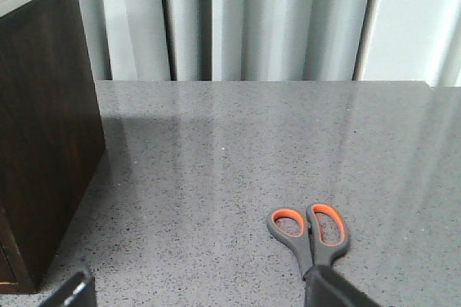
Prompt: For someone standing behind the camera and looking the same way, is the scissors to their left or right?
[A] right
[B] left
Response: [A]

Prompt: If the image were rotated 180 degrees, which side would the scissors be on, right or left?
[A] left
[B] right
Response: [A]

